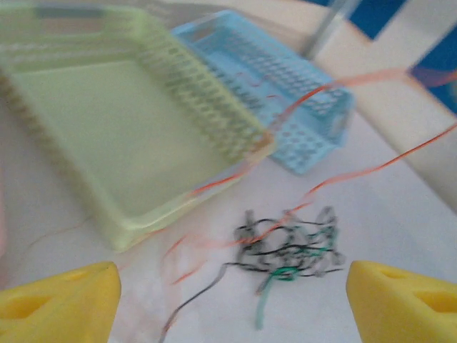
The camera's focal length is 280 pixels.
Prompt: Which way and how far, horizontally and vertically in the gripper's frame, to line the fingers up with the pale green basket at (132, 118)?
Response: left 13.3 cm, then down 2.7 cm

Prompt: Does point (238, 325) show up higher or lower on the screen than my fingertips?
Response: lower

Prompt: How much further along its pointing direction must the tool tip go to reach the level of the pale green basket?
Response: 29.9 cm

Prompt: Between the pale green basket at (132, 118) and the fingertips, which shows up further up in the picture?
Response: the pale green basket at (132, 118)

